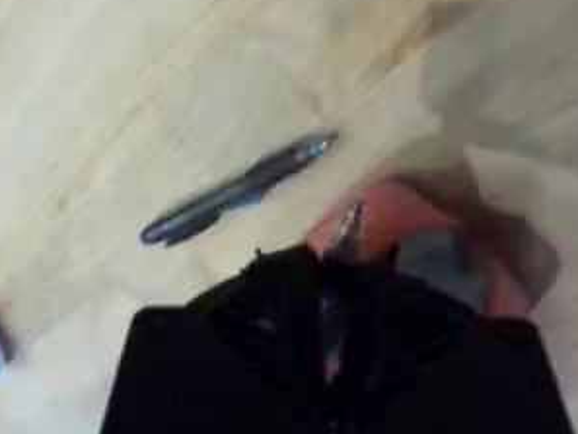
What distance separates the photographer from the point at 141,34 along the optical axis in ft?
1.052

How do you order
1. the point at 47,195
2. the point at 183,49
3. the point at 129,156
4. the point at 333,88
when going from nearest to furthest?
the point at 333,88
the point at 183,49
the point at 129,156
the point at 47,195

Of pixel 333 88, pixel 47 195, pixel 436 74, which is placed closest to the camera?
pixel 436 74

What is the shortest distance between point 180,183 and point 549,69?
19.5 centimetres

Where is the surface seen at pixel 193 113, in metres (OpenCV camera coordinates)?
(-0.043, -0.047, 0.329)

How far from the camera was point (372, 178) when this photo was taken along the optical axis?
0.293 metres

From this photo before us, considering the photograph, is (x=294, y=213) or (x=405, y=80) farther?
(x=294, y=213)

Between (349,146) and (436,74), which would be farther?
(349,146)

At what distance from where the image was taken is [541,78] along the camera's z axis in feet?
0.764

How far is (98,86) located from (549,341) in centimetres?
24.1

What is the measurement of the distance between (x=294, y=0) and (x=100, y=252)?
225 mm

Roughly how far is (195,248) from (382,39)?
0.559 feet

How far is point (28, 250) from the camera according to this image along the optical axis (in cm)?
47.8

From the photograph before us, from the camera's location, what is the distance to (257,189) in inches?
12.70

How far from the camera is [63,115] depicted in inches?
15.00

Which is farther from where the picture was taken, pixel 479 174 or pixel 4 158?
pixel 4 158

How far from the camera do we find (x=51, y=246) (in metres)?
0.459

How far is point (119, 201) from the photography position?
15.54 inches

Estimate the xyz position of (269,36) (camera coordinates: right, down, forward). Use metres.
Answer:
(-0.007, -0.072, 0.284)

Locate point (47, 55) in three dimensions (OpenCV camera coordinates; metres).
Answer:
(-0.119, -0.080, 0.362)

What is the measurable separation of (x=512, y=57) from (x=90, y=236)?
0.922 feet

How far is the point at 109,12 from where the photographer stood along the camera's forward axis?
324 millimetres

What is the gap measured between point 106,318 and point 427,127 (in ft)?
0.931
